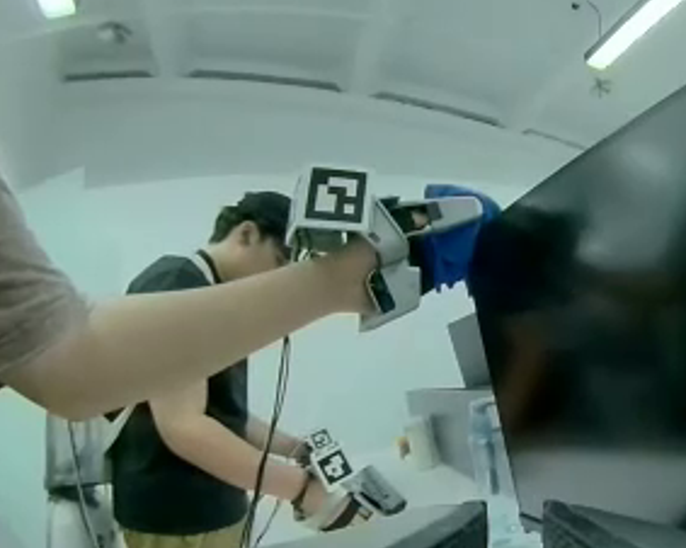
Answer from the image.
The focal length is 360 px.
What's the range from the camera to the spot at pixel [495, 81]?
284.9 centimeters or so.
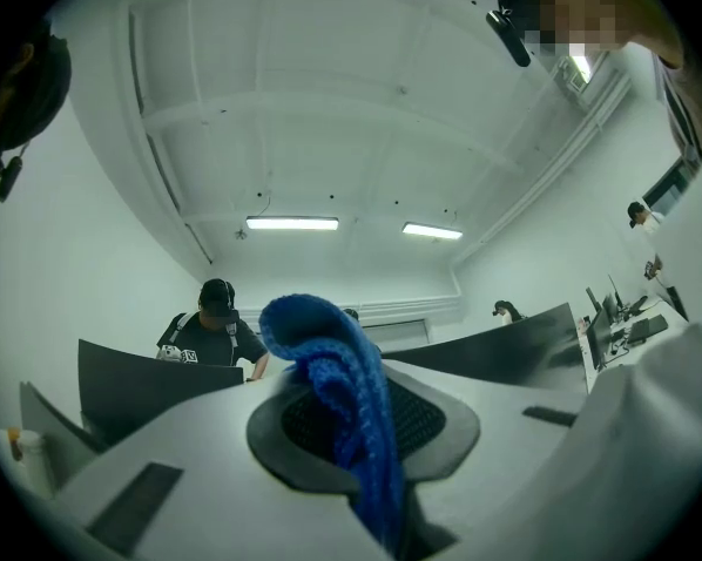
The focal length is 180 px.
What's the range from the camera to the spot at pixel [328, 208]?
268.5 centimeters or so.
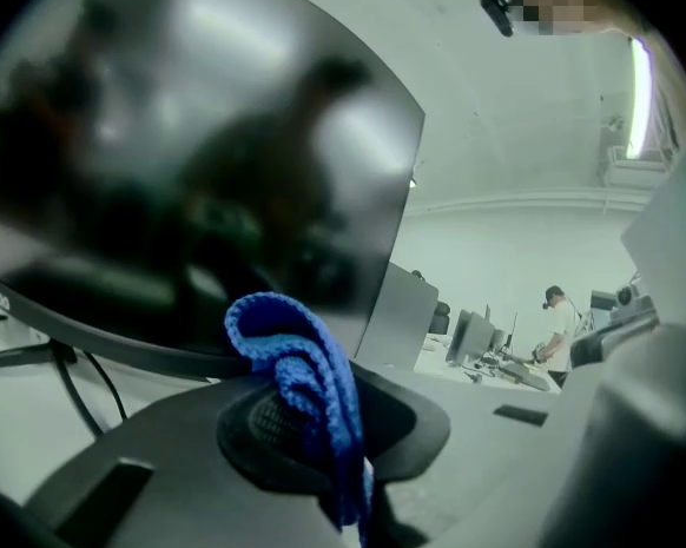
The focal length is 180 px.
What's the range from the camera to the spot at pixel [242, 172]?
8.9 centimeters or so.
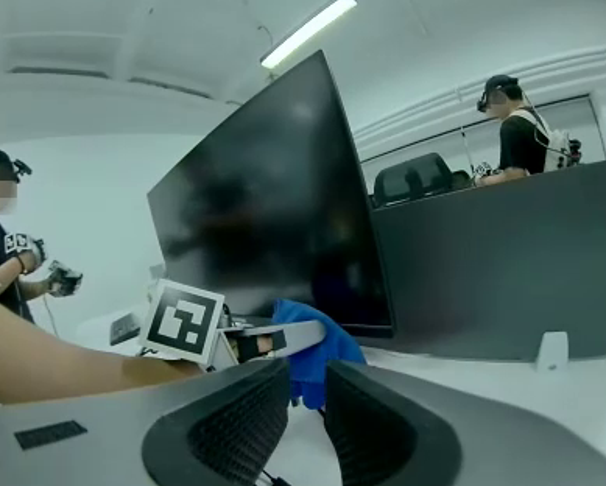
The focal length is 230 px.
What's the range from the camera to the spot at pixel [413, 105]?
238.9 centimeters or so.
